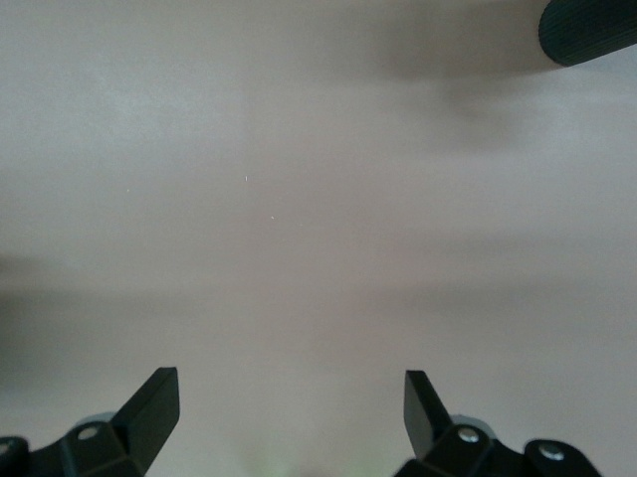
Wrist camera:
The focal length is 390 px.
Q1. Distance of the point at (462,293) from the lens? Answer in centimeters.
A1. It's 59.6 cm away.

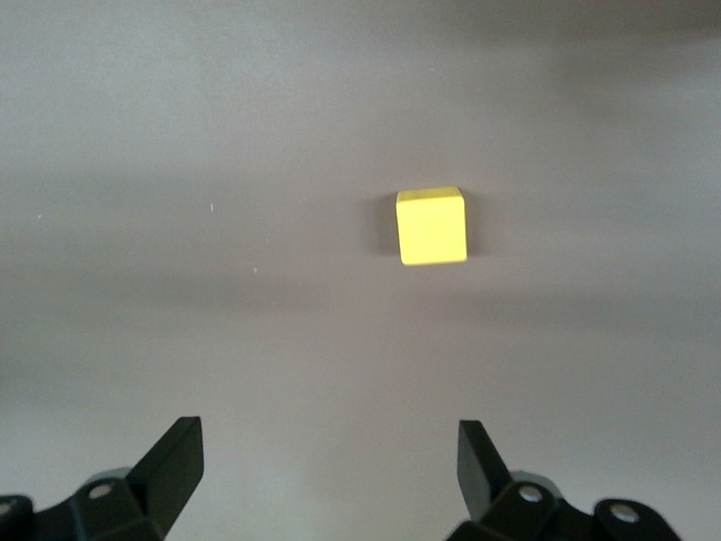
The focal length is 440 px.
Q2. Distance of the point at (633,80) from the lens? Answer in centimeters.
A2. It's 32.1 cm away.

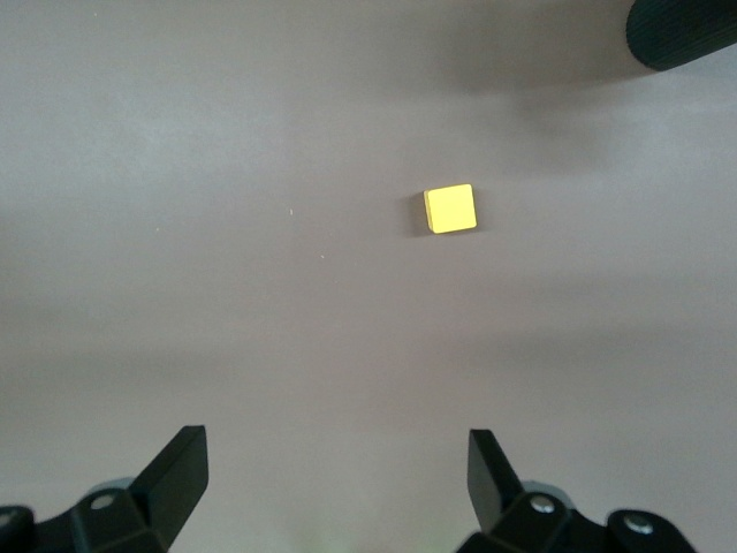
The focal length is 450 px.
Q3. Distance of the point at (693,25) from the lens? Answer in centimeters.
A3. It's 40.4 cm away.

